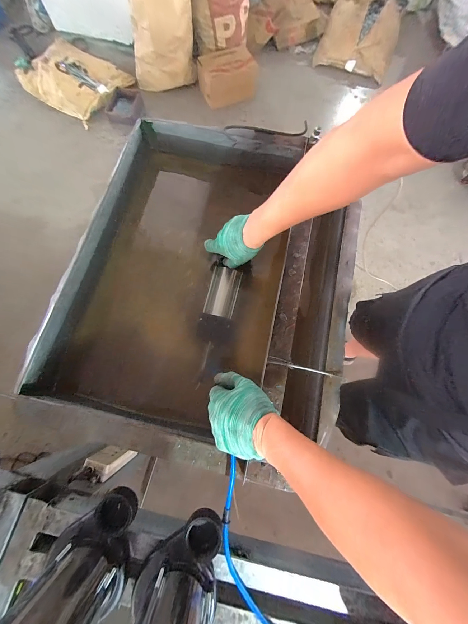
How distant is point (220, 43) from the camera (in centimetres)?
166.3

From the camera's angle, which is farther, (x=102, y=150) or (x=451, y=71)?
(x=102, y=150)

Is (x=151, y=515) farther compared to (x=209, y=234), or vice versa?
(x=209, y=234)

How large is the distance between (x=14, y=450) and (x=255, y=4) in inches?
122.29

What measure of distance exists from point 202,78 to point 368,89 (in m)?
1.209

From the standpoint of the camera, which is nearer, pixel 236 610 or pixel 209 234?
pixel 236 610

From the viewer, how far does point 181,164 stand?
73.5 cm

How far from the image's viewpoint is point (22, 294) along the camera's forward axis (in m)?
1.168

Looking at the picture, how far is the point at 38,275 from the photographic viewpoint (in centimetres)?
119.3

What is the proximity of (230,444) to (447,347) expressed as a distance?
13.44 inches

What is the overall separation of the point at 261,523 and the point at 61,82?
2.865 metres

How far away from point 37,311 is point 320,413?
138.2 cm

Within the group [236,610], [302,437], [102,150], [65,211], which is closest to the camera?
[302,437]

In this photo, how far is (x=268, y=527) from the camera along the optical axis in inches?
42.87

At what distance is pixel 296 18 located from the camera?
1861 millimetres

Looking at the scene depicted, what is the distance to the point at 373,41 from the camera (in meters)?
1.763

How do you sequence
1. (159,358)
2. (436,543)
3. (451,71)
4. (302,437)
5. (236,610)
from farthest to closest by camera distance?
(159,358)
(236,610)
(302,437)
(451,71)
(436,543)

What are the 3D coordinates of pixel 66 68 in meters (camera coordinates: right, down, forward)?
(-1.102, -1.607, 1.609)

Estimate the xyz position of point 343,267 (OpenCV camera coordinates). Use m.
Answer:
(0.236, -0.096, 0.526)

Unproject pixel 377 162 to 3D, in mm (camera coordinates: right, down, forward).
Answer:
(167, -174, 283)

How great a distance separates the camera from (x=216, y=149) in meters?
0.668

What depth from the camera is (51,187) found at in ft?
4.999

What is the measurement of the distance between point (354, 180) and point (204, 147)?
0.521m
